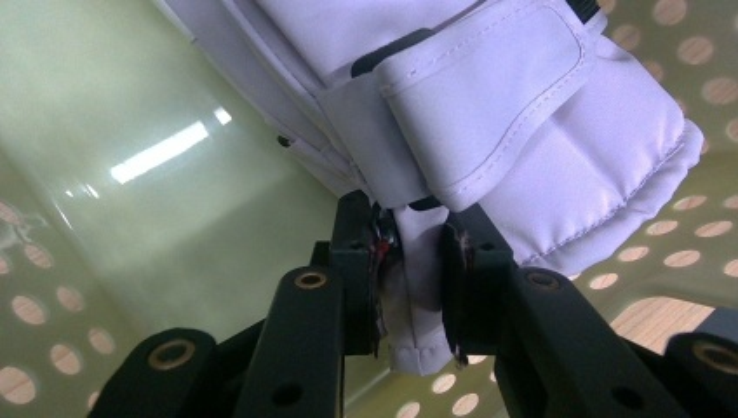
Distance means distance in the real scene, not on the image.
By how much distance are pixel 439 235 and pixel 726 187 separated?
0.377 ft

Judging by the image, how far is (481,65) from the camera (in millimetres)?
68

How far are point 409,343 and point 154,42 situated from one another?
5.15 inches

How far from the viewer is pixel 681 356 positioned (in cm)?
5.6

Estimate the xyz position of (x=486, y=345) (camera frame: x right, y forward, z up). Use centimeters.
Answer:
(2.5, 7.8, -2.8)

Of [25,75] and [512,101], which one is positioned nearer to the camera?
[512,101]

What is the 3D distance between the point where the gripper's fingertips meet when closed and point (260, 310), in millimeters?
59

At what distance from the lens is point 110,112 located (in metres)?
0.13

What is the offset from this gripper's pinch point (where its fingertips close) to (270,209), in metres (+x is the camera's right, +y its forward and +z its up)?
(-0.045, 0.022, 0.006)

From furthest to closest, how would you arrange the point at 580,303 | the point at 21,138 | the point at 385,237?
the point at 21,138, the point at 385,237, the point at 580,303

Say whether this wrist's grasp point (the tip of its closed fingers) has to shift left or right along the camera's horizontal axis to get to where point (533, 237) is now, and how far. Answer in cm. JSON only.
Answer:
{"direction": "right", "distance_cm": 2.8}

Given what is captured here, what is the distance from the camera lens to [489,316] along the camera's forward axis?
0.08 meters

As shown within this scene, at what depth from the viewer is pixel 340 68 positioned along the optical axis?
0.07 m

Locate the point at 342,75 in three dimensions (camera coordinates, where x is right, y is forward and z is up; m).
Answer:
(-0.005, 0.074, 0.026)

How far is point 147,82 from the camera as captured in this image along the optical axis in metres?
0.13

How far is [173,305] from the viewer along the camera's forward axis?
124 mm

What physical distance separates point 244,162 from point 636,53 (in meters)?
0.14

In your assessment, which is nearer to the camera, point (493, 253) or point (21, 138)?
point (493, 253)

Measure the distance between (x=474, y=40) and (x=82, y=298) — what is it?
125 millimetres

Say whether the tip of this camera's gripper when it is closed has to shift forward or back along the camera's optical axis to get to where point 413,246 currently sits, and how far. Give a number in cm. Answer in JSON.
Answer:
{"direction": "back", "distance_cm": 2.9}

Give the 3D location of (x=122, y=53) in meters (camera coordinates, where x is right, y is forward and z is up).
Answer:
(-0.085, 0.129, 0.054)

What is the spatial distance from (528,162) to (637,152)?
0.087ft

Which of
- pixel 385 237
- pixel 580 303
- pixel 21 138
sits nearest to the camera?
pixel 580 303

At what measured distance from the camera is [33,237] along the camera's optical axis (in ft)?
0.36

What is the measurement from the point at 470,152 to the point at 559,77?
0.03m

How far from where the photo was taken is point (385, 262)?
87mm

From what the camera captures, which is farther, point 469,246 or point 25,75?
point 25,75
